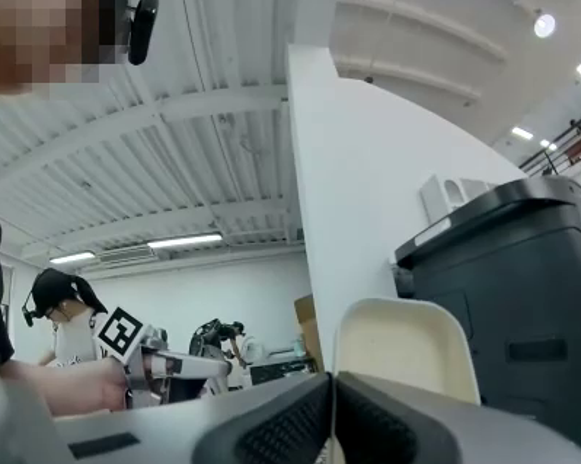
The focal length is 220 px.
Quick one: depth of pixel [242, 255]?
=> 14.4 feet
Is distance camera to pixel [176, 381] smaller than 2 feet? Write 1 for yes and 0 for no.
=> 1
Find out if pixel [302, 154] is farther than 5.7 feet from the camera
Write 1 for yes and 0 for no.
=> 0
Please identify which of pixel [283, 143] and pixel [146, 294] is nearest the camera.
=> Pixel [283, 143]
